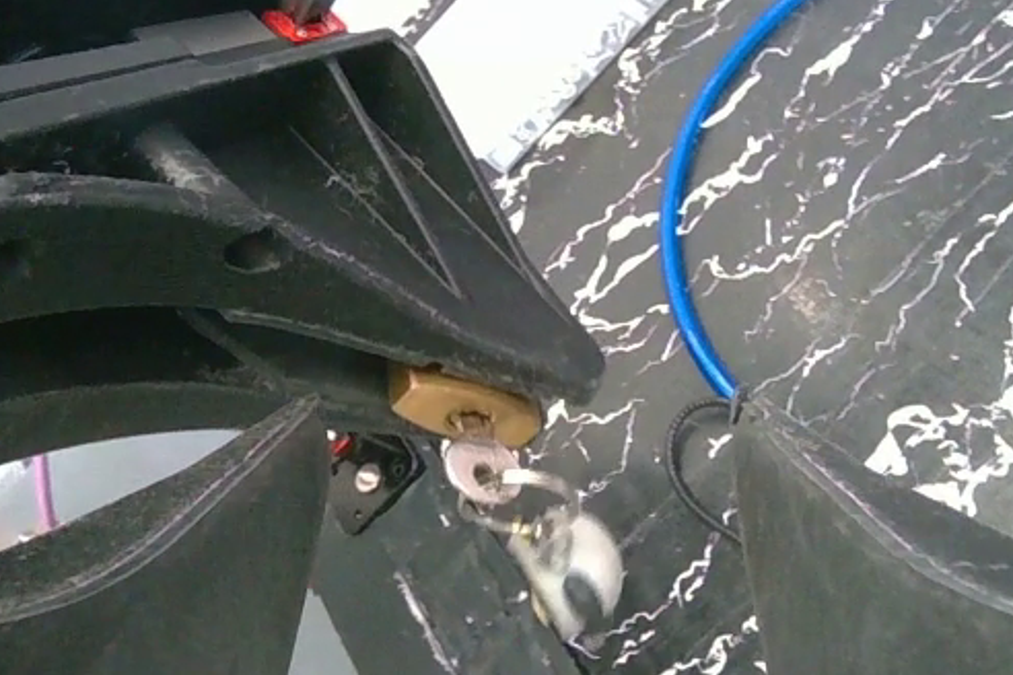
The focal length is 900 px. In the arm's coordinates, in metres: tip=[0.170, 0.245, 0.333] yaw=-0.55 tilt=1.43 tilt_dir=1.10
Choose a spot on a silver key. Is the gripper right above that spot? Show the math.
Silver key: pixel (484, 470)
Going straight down, the gripper lands at: (916, 661)
Offset right in the picture ≈ -0.027 m
Offset up in the picture ≈ 0.004 m
Picture right, in the arm's axes = (cos(yaw), sin(yaw)) = (cos(-0.55), sin(-0.55)) = (0.853, -0.523)
Picture up, in the arm's axes = (-sin(yaw), cos(yaw)) = (0.523, 0.853)
Move = offset right × picture right + offset up × picture up = -0.027 × (0.853, -0.523) + 0.004 × (0.523, 0.853) = (-0.021, 0.018) m
Target = tip + move = (0.170, 0.245) + (-0.021, 0.018) = (0.149, 0.263) m
Distance to move = √((-0.021)² + 0.018²) = 0.028 m
Lined up (within 0.02 m)? 0.028 ≥ 0.02, so no
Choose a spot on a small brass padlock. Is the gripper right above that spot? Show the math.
Small brass padlock: pixel (462, 402)
Going straight down, the gripper lands at: (916, 661)
Offset right in the picture ≈ -0.018 m
Offset up in the picture ≈ 0.009 m
Picture right, in the arm's axes = (cos(yaw), sin(yaw)) = (cos(-0.55), sin(-0.55)) = (0.853, -0.523)
Picture up, in the arm's axes = (-sin(yaw), cos(yaw)) = (0.523, 0.853)
Move = offset right × picture right + offset up × picture up = -0.018 × (0.853, -0.523) + 0.009 × (0.523, 0.853) = (-0.011, 0.017) m
Target = tip + move = (0.170, 0.245) + (-0.011, 0.017) = (0.159, 0.262) m
Distance to move = √((-0.011)² + 0.017²) = 0.02025 m
Lined up (within 0.02 m)? 0.02025 ≥ 0.02, so no
